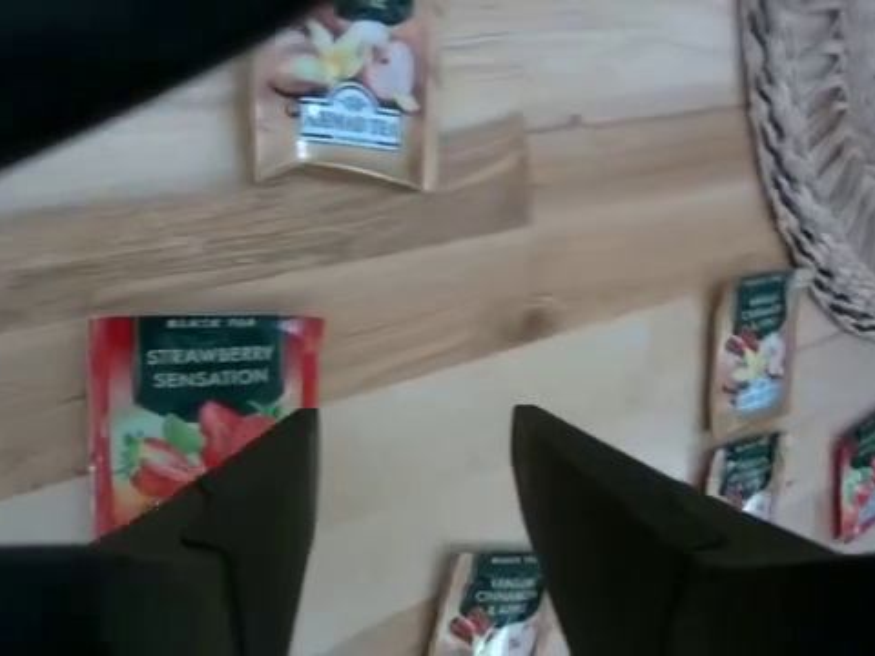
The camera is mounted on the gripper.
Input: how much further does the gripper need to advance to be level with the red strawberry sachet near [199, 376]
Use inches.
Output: ~2.3 inches
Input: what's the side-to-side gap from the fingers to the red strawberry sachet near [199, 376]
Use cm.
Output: 5.8 centimeters to the left
